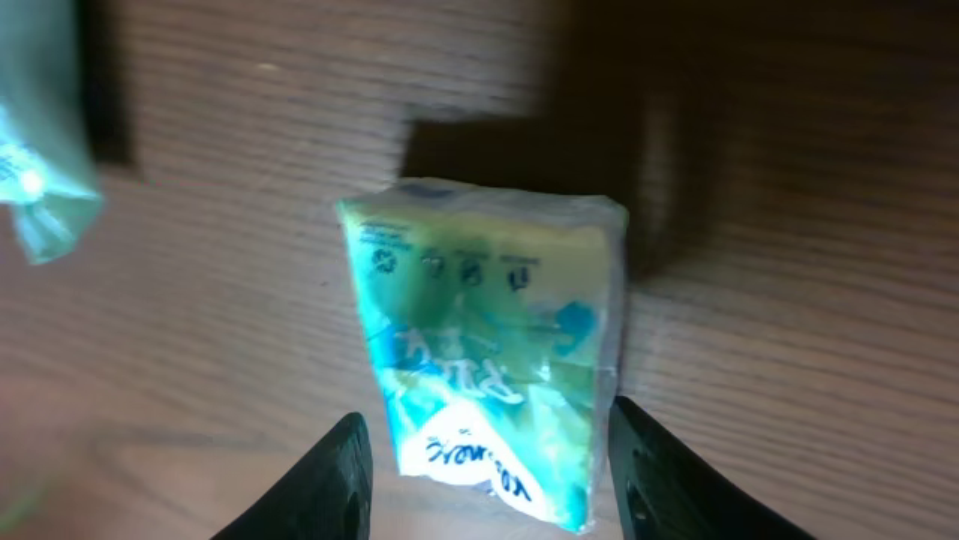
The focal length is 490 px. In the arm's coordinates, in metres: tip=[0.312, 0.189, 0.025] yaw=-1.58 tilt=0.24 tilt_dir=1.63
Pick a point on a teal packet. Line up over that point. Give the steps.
Teal packet: at (48, 173)
Spot straight below the gripper: (480, 426)
Offset right in the image ≈ -0.099 m
Offset up in the image ≈ 0.046 m
Image right, in the arm's axes = (cos(yaw), sin(yaw)) = (cos(-1.58), sin(-1.58)) = (-0.009, -1.000)
Image up, in the arm's axes = (-sin(yaw), cos(yaw)) = (1.000, -0.009)
Move = offset right × image right + offset up × image up = -0.099 × (-0.009, -1.000) + 0.046 × (1.000, -0.009) = (0.047, 0.099) m
Goal = tip + move = (0.312, 0.189) + (0.047, 0.099) = (0.359, 0.288) m
Distance to move = √(0.047² + 0.099²) = 0.110 m
Already lined up (within 0.02 m)? 0.110 ≥ 0.02, so no
